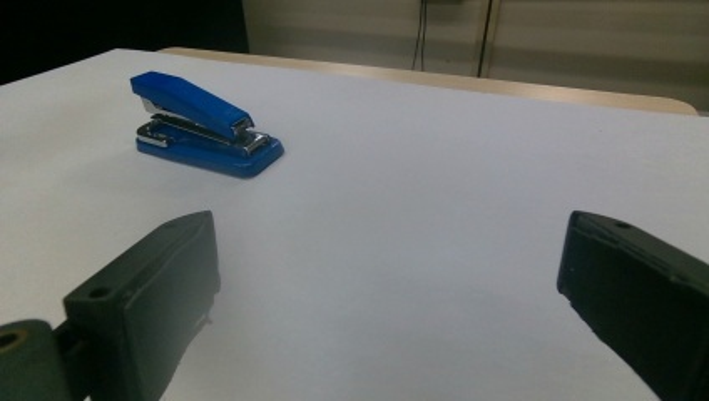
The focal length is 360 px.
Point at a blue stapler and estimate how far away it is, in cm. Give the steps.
Pixel: (198, 132)
Opposite edges: (195, 164), (212, 96)
Size in pixels = sqrt((212 - 195)^2 + (164 - 96)^2) = 70 px
True size ≈ 5.5 cm
Depth = focal length * true size / size in pixels = 360 * 5.5 / 70 = 28.3 cm
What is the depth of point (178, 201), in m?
0.256
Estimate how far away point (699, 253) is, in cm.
19.5
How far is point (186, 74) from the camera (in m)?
0.477
